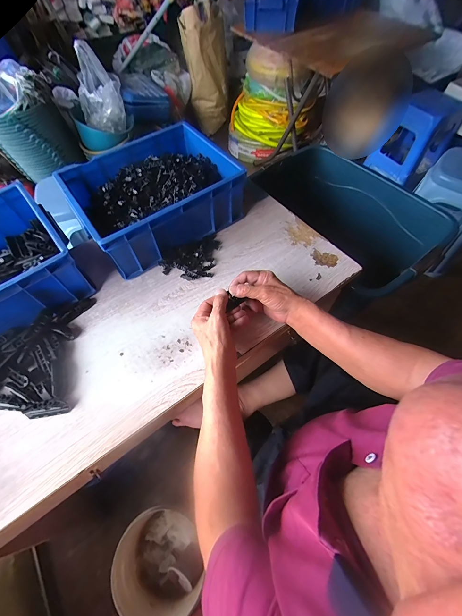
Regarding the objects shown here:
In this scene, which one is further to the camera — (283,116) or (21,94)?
(283,116)

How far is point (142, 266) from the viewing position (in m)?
0.581

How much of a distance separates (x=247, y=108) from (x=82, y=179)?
6.593 feet

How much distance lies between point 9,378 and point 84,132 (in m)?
1.408

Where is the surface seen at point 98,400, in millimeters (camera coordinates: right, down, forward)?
(-229, 160, 456)

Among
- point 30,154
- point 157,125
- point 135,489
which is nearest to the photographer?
point 135,489

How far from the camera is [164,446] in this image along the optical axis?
1.050 m

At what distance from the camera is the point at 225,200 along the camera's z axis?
59.1 centimetres

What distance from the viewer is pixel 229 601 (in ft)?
0.795

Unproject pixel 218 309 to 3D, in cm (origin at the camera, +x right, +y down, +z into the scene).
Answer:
(-2.1, 0.3, 42.6)

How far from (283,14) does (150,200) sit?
1.615m

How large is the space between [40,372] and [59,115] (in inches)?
55.23

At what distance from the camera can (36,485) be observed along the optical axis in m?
0.392

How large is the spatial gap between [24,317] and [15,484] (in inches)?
10.81

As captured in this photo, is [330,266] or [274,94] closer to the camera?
[330,266]

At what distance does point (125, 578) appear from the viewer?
0.758 meters

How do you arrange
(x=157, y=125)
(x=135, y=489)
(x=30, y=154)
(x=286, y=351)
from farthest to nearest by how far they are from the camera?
(x=157, y=125), (x=30, y=154), (x=135, y=489), (x=286, y=351)

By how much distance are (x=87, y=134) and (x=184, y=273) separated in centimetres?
129.6

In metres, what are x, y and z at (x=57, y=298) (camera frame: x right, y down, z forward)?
(-0.335, -0.019, 0.510)

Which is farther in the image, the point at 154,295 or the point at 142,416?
the point at 154,295

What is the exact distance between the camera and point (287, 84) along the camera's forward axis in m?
1.780

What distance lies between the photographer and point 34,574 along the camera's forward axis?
846 millimetres

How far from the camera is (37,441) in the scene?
0.424 meters
